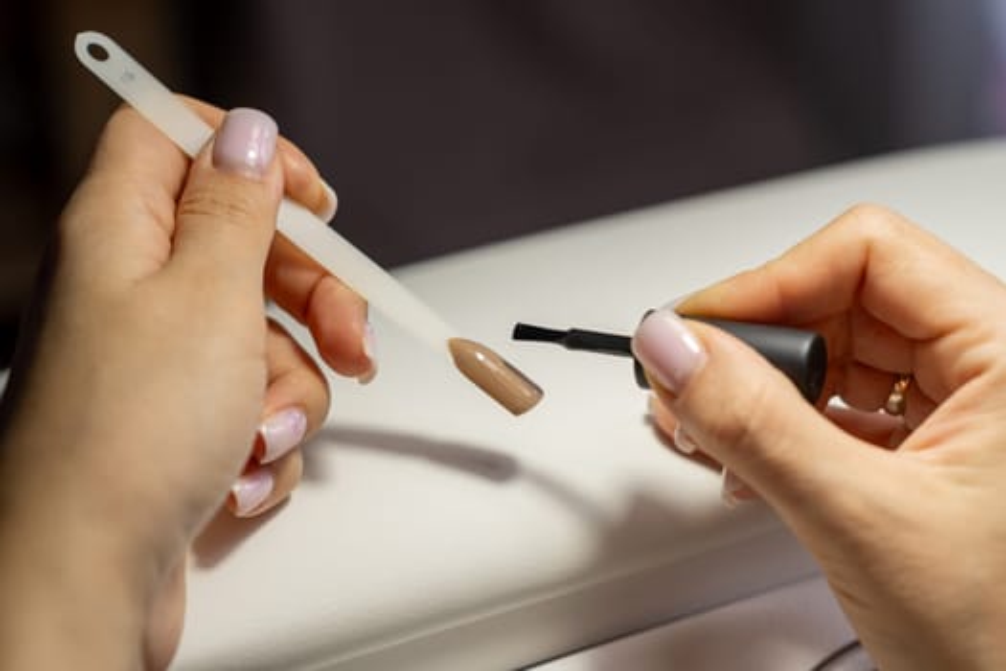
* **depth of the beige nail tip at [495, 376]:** 37.4 centimetres
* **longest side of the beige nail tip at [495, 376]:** 2.2 centimetres
